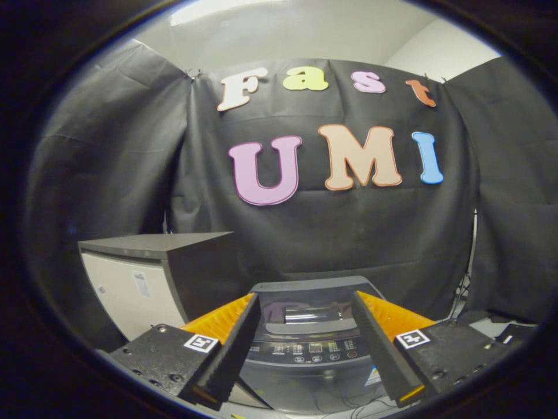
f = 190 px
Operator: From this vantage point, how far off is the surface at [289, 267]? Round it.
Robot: Roughly 0.72 m
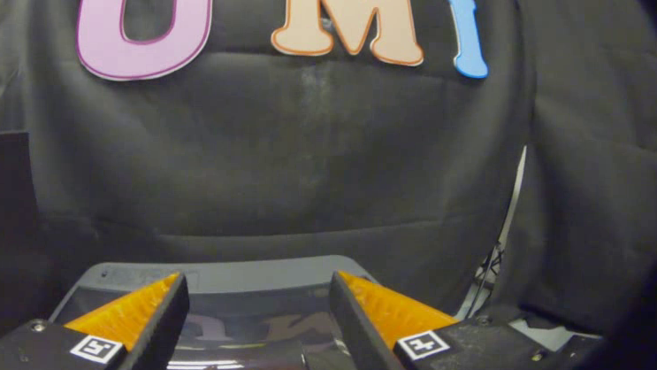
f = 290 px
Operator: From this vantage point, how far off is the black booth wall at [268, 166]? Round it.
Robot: Roughly 0.48 m
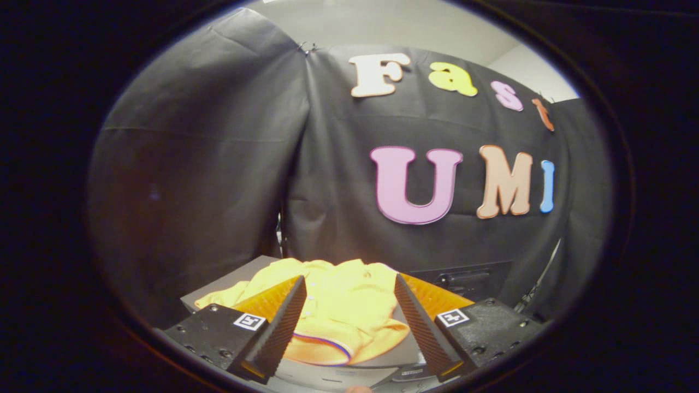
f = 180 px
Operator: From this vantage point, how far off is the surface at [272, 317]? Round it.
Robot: Roughly 0.07 m
